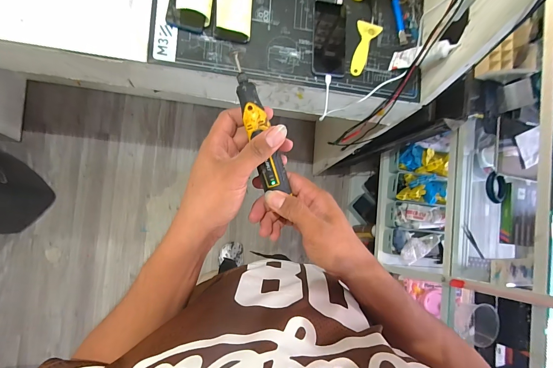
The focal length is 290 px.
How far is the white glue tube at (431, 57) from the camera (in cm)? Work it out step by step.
Opposite edges: (389, 63), (457, 47)
Actual span ~ 14.3 cm
Span in the image = sqrt((457 - 389)**2 + (63 - 47)**2) = 70 px
Distance = focal length * actual span / span in the image = 290 * 14.3 / 70 = 59.2 cm
